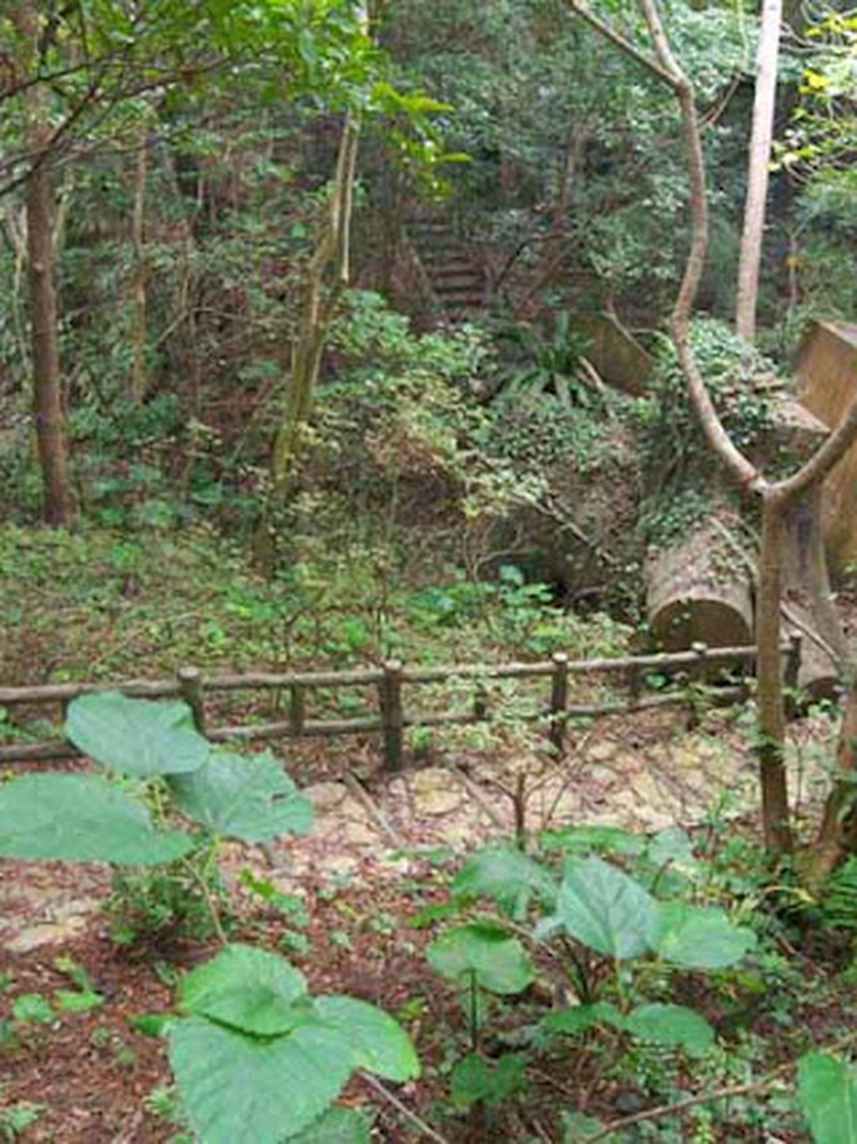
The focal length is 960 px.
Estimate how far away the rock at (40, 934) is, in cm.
344.5
